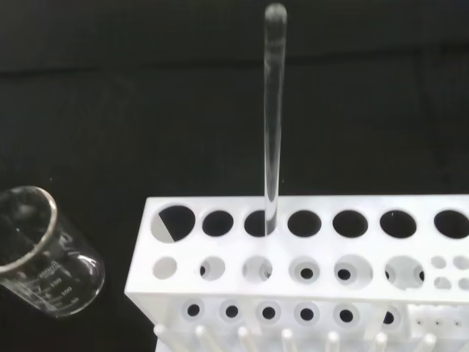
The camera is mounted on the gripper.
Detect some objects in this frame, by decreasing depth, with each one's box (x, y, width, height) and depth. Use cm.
1. white test tube rack: [125, 123, 344, 229]; 35.8 cm
2. glass beaker: [0, 186, 105, 132]; 30.7 cm
3. glass stirring rod: [264, 4, 23, 231]; 15.8 cm

